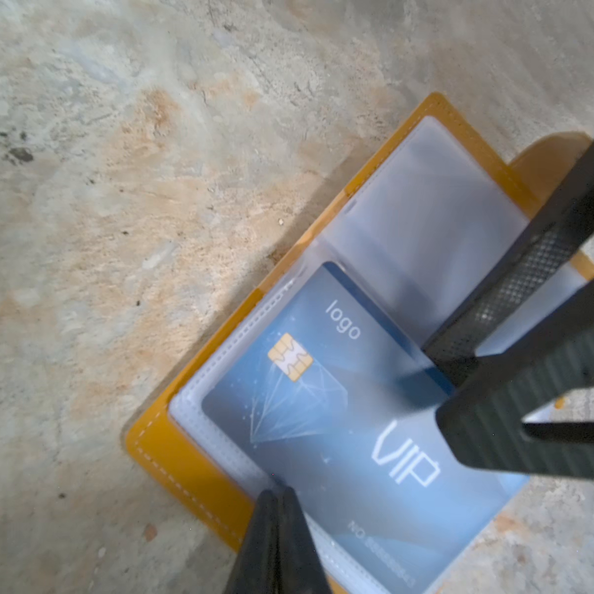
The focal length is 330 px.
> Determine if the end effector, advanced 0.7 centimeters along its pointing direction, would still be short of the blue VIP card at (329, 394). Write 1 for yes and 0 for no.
1
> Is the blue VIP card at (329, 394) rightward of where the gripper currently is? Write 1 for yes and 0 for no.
1
